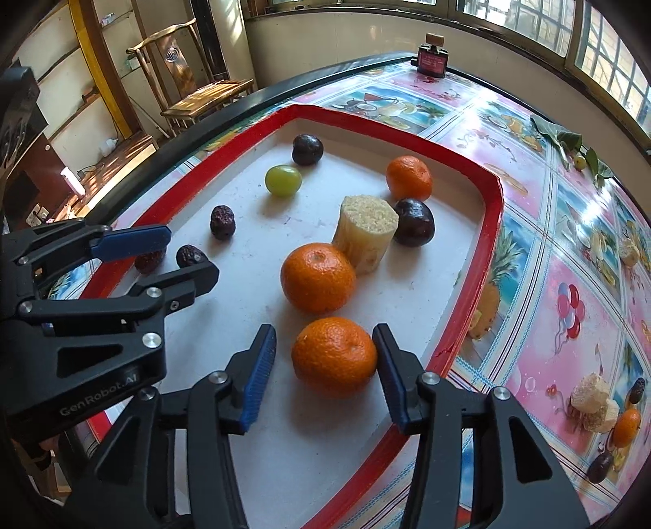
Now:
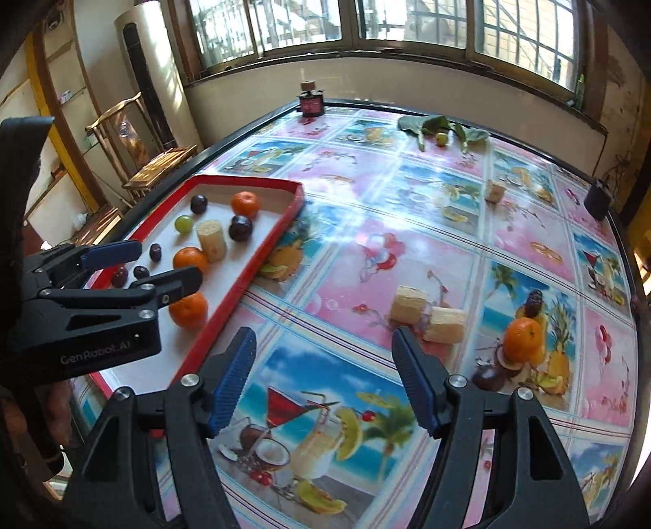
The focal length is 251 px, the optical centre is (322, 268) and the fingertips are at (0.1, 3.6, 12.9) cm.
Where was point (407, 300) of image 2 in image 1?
[600, 395]
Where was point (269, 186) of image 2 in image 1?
[435, 158]
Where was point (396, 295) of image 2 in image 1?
[593, 387]
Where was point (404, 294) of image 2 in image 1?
[599, 387]
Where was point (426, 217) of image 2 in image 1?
[593, 270]
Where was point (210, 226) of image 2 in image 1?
[376, 213]
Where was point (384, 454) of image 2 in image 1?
out of view
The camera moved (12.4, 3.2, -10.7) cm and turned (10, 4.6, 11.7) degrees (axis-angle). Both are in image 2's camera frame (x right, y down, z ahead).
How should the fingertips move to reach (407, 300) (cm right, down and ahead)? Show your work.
Same point in image 1: (600, 395)
Lens distortion: too large to triangulate
Depth ~ 17.2 cm
Right of the camera ~ 6.1 cm
Down from the camera ~ 2.3 cm
Offset = (right, down, depth) - fingertips = (6.1, 2.3, 17.2) - (0.1, 3.6, 12.9) = (6.0, -1.3, 4.3) cm
Between the fingers? no
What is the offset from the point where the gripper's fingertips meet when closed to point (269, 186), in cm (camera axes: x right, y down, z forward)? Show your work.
Same point in image 1: (435, 158)
Lens distortion: too large to triangulate
Depth ~ 29.1 cm
Right of the camera ~ -6.5 cm
Down from the camera ~ -9.9 cm
Offset = (right, down, depth) - fingertips = (-6.5, -9.9, 29.1) - (0.1, 3.6, 12.9) = (-6.6, -13.5, 16.2) cm
Between the fingers? no
